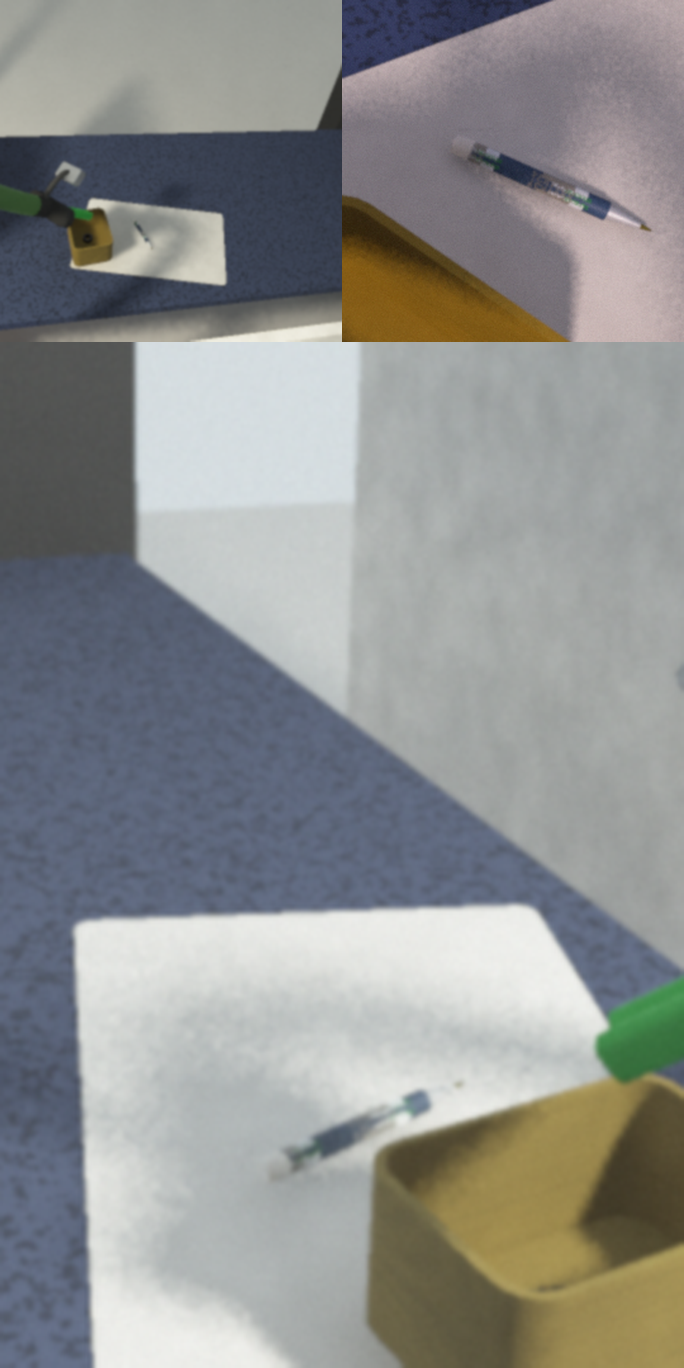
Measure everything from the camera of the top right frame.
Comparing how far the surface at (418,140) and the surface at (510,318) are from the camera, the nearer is the surface at (510,318).
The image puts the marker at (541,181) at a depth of 32 centimetres.
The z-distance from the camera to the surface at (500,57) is 38 centimetres.
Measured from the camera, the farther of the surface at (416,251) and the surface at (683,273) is the surface at (683,273).
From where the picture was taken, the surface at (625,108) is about 38 centimetres away.
